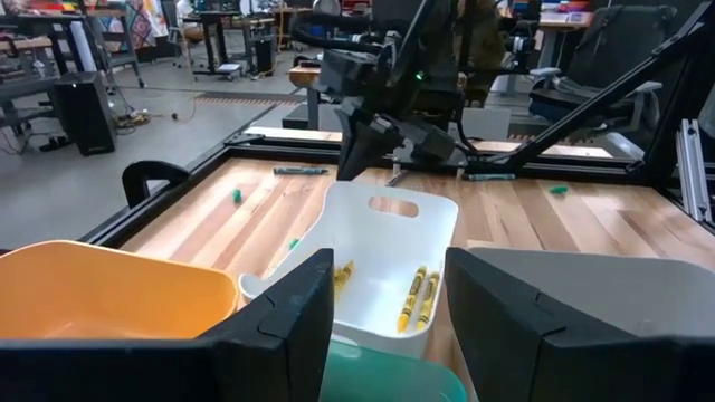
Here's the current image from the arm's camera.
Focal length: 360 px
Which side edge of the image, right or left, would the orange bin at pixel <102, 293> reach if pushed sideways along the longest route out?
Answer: right
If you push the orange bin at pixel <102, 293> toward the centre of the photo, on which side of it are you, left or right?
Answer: left
